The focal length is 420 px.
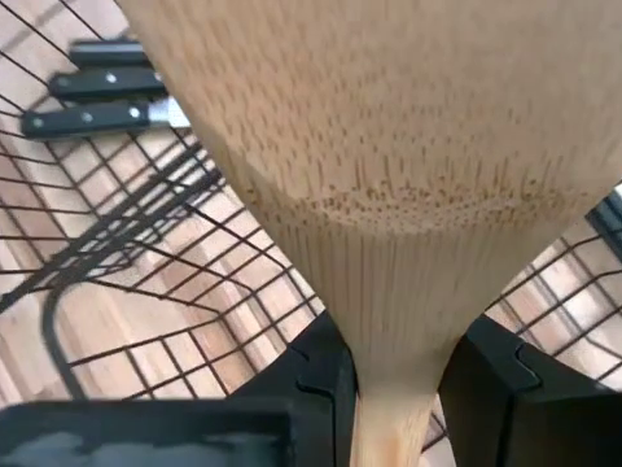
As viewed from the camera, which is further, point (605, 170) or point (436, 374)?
point (436, 374)

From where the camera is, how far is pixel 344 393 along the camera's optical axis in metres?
0.068

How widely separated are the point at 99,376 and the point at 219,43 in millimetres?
326

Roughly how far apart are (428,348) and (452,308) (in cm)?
1.1

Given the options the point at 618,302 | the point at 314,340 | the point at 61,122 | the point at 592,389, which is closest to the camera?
the point at 592,389

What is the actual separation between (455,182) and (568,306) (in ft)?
0.868

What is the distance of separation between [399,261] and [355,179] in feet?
0.050

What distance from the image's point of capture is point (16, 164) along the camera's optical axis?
1.168 ft

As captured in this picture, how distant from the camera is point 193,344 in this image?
1.025 ft

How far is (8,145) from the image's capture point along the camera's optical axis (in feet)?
1.179

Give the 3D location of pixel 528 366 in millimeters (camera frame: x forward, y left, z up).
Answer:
(63, -34, -21)

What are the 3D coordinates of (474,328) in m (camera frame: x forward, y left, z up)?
(0.078, -0.031, -0.018)

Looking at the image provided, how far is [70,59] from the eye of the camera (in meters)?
0.335

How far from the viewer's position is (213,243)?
32.0 cm

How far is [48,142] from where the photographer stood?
348 mm

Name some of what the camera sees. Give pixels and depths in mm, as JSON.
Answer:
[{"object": "wooden spatula", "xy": [428, 195], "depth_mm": 60}]

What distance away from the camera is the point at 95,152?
1.135 ft

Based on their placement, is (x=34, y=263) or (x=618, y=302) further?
(x=34, y=263)
